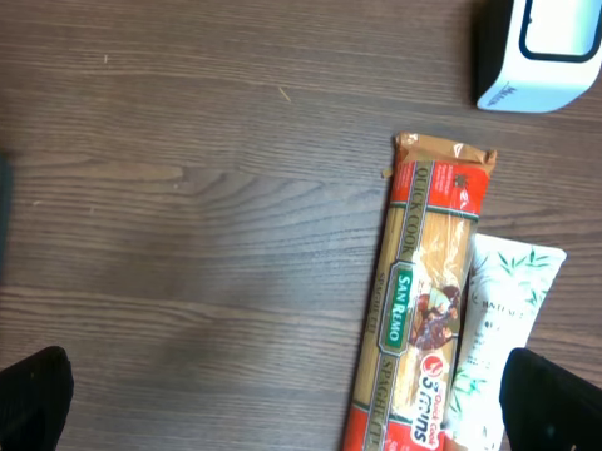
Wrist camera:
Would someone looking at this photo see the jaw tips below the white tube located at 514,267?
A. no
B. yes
B.

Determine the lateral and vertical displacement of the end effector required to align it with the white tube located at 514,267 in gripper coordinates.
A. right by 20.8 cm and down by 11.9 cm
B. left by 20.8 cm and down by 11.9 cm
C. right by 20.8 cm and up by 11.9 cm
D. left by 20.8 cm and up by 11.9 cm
A.

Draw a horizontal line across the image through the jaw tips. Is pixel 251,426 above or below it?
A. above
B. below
B.

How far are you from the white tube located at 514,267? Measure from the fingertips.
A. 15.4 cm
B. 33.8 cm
B.

